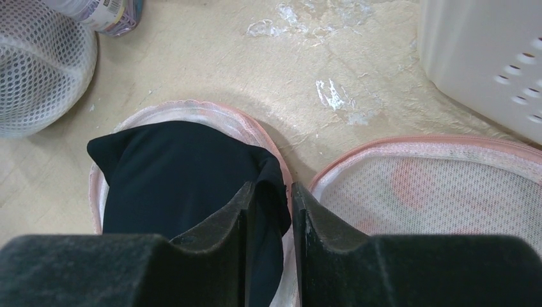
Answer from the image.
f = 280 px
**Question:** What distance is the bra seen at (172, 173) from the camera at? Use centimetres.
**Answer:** 17.8 cm

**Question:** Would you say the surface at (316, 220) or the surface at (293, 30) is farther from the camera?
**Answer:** The surface at (293, 30)

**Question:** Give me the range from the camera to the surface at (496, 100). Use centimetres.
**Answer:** 11.4 cm

